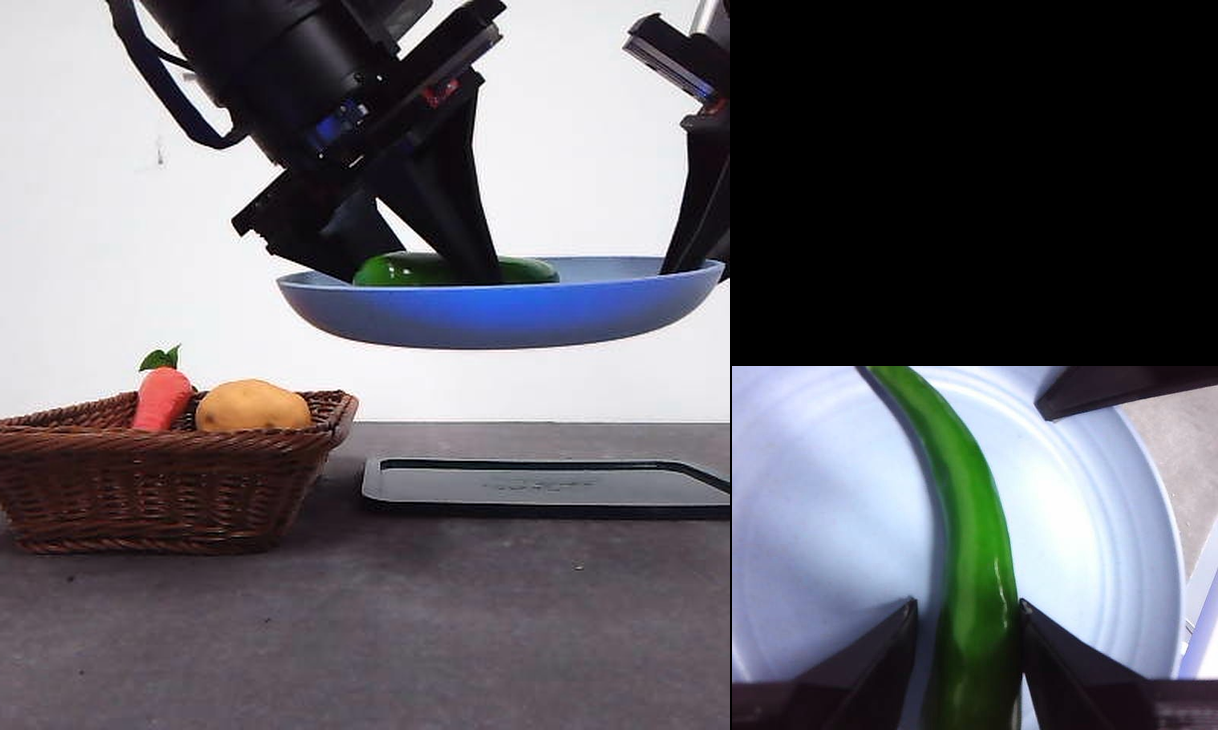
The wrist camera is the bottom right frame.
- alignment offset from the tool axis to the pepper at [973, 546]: Right 0.2 cm / up 2.4 cm.
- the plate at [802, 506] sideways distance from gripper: Left 6.0 cm.
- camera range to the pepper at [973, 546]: 12.8 cm.
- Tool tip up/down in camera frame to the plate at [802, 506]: Up.
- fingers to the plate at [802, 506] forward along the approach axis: 1.4 cm.
